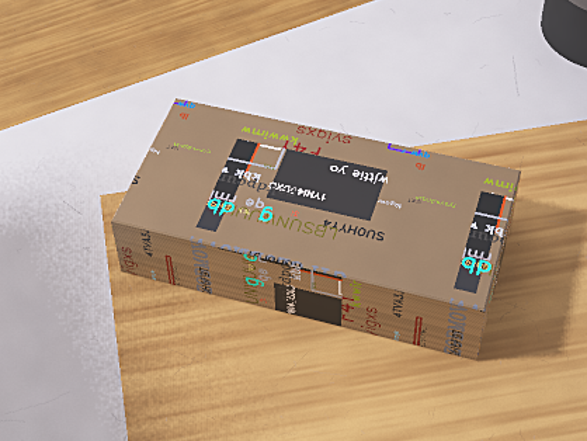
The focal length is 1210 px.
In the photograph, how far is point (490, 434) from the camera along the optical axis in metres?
0.55

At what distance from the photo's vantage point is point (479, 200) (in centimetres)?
58.1

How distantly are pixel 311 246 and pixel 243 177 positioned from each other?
0.05 meters

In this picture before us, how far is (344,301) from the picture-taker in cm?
56.8

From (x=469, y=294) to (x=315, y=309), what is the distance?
77mm

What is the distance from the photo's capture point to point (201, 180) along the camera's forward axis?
592 millimetres

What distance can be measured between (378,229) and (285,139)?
7.3cm

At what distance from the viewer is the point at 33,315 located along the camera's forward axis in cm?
59.5

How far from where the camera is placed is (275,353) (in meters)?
0.58

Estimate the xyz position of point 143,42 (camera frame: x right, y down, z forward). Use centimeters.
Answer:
(-20.5, -24.4, 165.3)

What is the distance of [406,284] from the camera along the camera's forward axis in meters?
0.55

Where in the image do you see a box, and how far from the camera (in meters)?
(320, 225), 0.573 meters

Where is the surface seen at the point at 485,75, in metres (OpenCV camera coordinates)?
(0.110, -0.083, 0.697)

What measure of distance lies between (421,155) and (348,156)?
3.6cm

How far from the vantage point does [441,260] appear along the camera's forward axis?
1.832 feet
